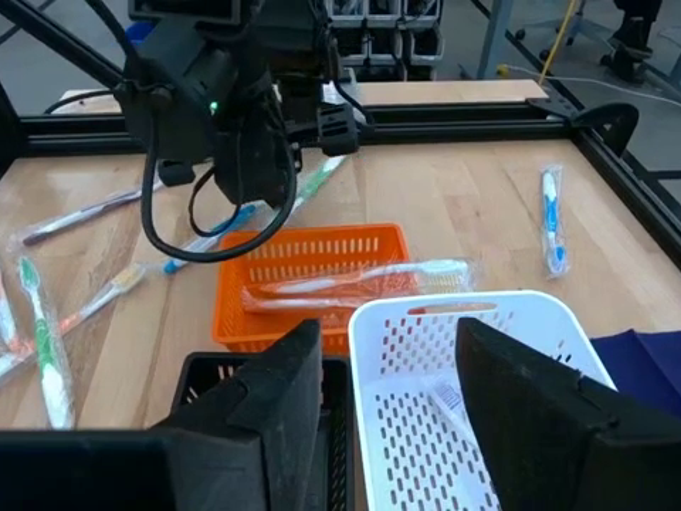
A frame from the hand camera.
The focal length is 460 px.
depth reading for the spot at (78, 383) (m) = 0.349
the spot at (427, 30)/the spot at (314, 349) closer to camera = spot at (314, 349)
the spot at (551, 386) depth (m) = 0.069
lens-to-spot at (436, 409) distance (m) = 0.335
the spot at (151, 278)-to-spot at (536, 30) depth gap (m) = 2.770
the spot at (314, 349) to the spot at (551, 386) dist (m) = 0.041
